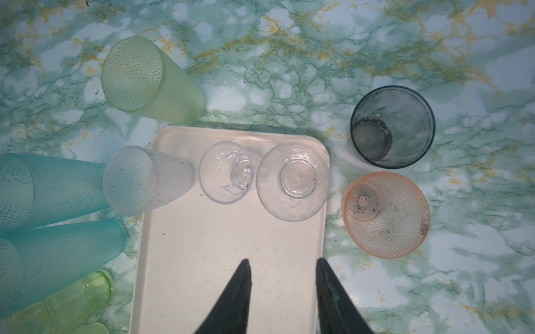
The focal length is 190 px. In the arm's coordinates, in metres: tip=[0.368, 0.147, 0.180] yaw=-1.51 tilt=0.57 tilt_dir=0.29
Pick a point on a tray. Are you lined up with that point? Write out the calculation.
Tray: at (199, 235)
Spot straight below the gripper: (293, 225)
Gap right in the picture ≈ -0.147 m
Gap up in the picture ≈ -0.037 m
Picture right, in the arm's axes = (cos(yaw), sin(yaw)) = (cos(-1.51), sin(-1.51)) = (0.061, -0.998)
Picture up, in the arm's axes = (-sin(yaw), cos(yaw)) = (0.998, 0.061)
Move = gap right * picture right + gap up * picture up = -0.147 * (0.061, -0.998) + (-0.037) * (0.998, 0.061) = (-0.046, 0.144) m
Goal = tip + move = (0.368, 0.147) + (-0.046, 0.144) = (0.322, 0.291) m
Length of the move = sqrt((-0.046)^2 + 0.144^2) = 0.151 m
Lined up (within 0.02 m)? 0.151 >= 0.02, so no
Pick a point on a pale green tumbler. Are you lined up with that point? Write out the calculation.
Pale green tumbler: at (147, 86)
Spot straight below the gripper: (293, 225)
Gap right in the picture ≈ -0.150 m
Gap up in the picture ≈ 0.134 m
Picture right, in the arm's axes = (cos(yaw), sin(yaw)) = (cos(-1.51), sin(-1.51)) = (0.061, -0.998)
Picture up, in the arm's axes = (-sin(yaw), cos(yaw)) = (0.998, 0.061)
Move = gap right * picture right + gap up * picture up = -0.150 * (0.061, -0.998) + 0.134 * (0.998, 0.061) = (0.125, 0.158) m
Goal = tip + move = (0.368, 0.147) + (0.125, 0.158) = (0.493, 0.305) m
Length of the move = sqrt(0.125^2 + 0.158^2) = 0.201 m
Lined up (within 0.02 m)? 0.201 >= 0.02, so no
